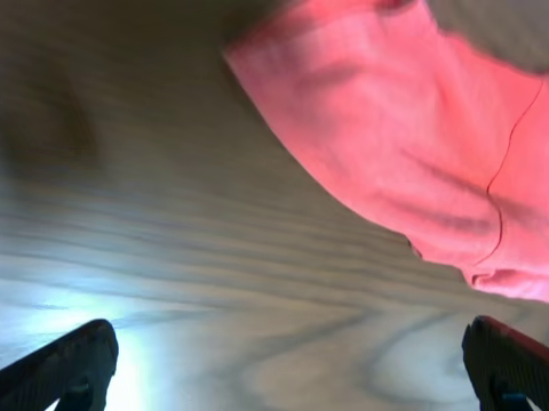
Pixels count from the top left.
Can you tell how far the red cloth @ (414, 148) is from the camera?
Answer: about 0.223 m
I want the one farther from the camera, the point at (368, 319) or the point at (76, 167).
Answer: the point at (368, 319)
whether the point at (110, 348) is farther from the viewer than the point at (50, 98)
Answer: nope
